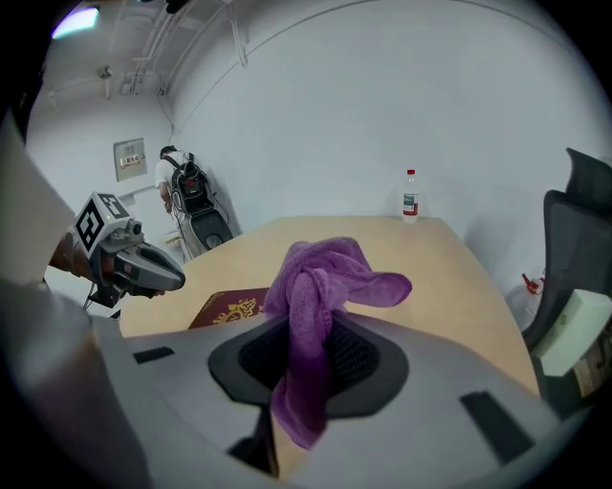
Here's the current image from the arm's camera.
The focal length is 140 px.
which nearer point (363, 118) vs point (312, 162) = point (363, 118)
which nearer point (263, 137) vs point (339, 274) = point (339, 274)
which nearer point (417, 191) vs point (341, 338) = point (341, 338)
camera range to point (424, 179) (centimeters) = 56.1
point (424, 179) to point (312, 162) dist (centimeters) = 61.6
